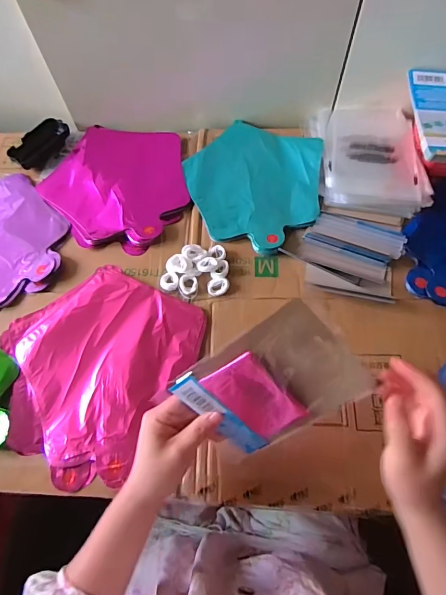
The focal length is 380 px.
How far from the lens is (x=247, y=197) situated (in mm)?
590

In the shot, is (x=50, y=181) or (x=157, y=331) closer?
(x=157, y=331)

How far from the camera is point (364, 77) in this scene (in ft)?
2.084

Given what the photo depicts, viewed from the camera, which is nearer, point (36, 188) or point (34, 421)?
point (34, 421)

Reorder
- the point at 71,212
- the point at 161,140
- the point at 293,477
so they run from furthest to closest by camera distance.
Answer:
the point at 161,140 → the point at 71,212 → the point at 293,477

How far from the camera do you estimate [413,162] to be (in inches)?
23.20

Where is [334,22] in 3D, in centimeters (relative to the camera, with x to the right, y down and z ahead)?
(17.4, -43.1, 58.9)

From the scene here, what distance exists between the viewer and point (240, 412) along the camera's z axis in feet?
1.217

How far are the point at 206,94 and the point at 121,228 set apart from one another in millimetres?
284

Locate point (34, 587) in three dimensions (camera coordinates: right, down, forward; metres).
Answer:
(-0.175, 0.269, 0.359)

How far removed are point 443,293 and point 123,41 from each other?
1.922 ft

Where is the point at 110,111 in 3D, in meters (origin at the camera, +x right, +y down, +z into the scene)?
(-0.199, -0.327, 0.655)

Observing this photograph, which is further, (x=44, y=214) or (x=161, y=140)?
(x=161, y=140)

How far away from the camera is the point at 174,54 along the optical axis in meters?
0.596

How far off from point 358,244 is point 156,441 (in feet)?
1.206

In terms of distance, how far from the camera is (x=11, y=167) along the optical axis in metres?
0.655

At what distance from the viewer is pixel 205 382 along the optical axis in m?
0.355

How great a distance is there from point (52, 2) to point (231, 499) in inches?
26.78

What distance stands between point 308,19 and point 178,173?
31.5 cm

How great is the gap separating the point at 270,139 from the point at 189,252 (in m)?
0.269

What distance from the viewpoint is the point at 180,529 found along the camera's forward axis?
56.9cm

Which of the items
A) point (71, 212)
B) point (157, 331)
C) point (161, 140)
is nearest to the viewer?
point (157, 331)

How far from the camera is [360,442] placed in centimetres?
45.8
